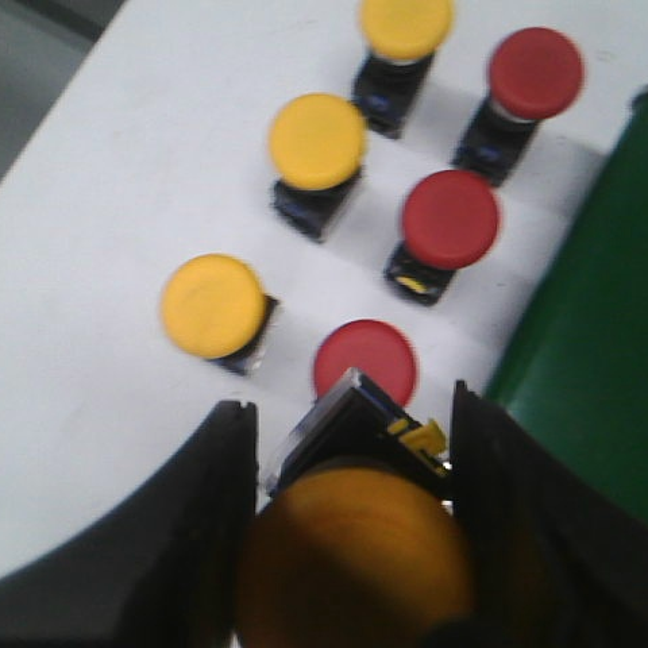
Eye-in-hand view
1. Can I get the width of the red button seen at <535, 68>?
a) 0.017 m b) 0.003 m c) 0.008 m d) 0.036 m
d
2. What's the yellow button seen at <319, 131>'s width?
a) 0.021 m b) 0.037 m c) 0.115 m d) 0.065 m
b
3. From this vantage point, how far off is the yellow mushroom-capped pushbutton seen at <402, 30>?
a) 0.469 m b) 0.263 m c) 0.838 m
b
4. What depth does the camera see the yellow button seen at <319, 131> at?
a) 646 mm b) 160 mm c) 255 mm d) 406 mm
c
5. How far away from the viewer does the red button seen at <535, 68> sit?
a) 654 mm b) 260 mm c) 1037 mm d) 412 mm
b
